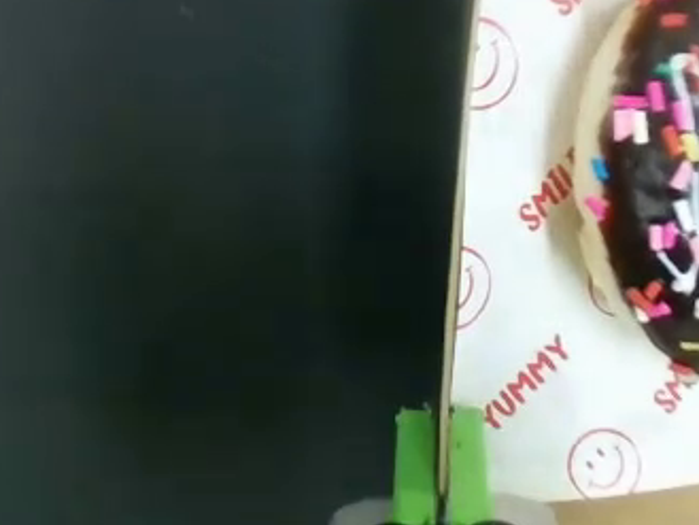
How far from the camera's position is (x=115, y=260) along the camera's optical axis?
189 mm

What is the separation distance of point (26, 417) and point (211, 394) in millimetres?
52

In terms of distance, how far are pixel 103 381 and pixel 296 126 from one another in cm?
8.2

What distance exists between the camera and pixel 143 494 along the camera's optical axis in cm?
20.1

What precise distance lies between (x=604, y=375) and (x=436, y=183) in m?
0.068

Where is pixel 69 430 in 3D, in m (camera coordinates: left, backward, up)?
(0.075, -0.196, -0.045)

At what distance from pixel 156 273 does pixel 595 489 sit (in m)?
0.116

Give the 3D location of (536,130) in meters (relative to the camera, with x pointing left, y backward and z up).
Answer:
(-0.035, -0.139, 0.024)

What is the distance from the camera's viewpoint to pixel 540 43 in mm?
138

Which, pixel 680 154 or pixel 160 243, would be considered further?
pixel 160 243

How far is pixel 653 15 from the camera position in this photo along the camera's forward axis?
122 mm

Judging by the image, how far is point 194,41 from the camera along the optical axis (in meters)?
0.180

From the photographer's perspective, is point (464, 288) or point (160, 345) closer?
point (464, 288)

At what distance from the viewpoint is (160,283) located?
19.1 cm

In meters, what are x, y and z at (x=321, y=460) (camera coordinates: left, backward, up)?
(0.008, -0.203, -0.053)

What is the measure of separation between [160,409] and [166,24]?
0.097 metres

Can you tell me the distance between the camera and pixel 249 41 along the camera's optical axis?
0.596 feet

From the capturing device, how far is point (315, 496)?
205mm

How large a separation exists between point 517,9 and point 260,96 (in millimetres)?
72

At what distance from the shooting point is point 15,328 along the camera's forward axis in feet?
0.623

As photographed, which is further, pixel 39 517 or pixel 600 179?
pixel 39 517
